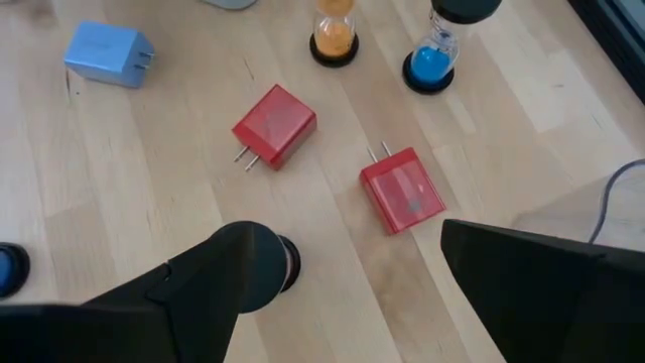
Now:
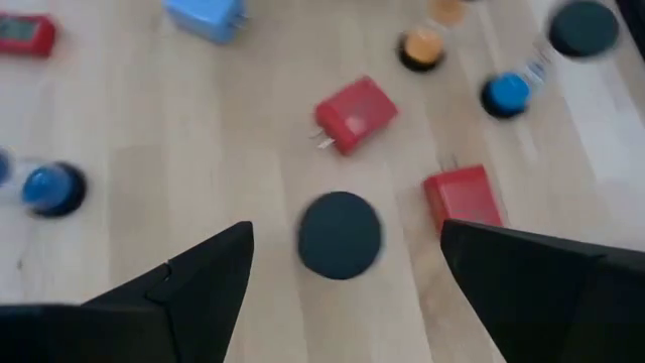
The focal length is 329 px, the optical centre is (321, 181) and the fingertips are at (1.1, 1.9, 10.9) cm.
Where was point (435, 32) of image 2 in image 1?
[341, 25]
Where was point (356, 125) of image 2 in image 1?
[275, 138]
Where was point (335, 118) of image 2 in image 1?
[253, 137]
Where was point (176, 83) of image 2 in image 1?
[98, 136]
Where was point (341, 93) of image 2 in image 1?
[253, 110]
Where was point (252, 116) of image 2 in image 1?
[178, 152]
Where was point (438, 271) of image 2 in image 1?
[390, 266]
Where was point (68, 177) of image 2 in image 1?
[7, 259]
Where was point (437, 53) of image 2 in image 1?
[349, 44]
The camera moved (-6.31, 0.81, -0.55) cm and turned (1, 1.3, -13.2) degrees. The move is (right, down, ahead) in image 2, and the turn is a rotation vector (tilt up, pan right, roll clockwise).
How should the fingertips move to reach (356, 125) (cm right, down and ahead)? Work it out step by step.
Same point in image 1: (275, 138)
Lens distortion: small
With the camera's turn undone = (275, 138) rotated by (-1, -1.3, 13.2) degrees = (278, 133)
Shift in x = 278 - 356 = -78 px
Pixels from centre = 278 - 321 = -43 px
Depth = (focal length * move right - pixels from centre * move ahead) / shift = (329 * (-6.31) - (-43) * (-0.55)) / (-78) = (-2075.99 - 23.65) / (-78) = -2099.64 / (-78) = 26.9 cm
Right of the camera = (x - centre x) * depth / focal length = (356 - 321) * 26.9 / 329 = 2.9 cm
Down from the camera = (y - centre y) * depth / focal length = (125 - 181) * 26.9 / 329 = -4.6 cm
Offset = (right, down, depth) - fingertips = (2.9, -4.6, 26.9) - (1.1, 1.9, 10.9) = (1.8, -6.5, 16.0) cm
Would the fingertips close on that exact spot? no
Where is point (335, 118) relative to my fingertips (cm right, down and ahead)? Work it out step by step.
Same point in image 1: (253, 137)
Lens distortion: small
With the camera's turn undone = (253, 137) rotated by (-1, -1.3, 13.2) degrees = (257, 127)
Shift in x = 257 - 335 = -78 px
Pixels from centre = 257 - 321 = -64 px
Depth = (focal length * move right - pixels from centre * move ahead) / shift = (329 * (-6.31) - (-64) * (-0.55)) / (-78) = (-2075.99 - 35.2) / (-78) = -2111.19 / (-78) = 27.1 cm
Right of the camera = (x - centre x) * depth / focal length = (335 - 321) * 27.1 / 329 = 1.2 cm
Down from the camera = (y - centre y) * depth / focal length = (118 - 181) * 27.1 / 329 = -5.2 cm
Offset = (right, down, depth) - fingertips = (1.2, -5.2, 27.1) - (1.1, 1.9, 10.9) = (0.1, -7.1, 16.2) cm
Would the fingertips close on that exact spot? no
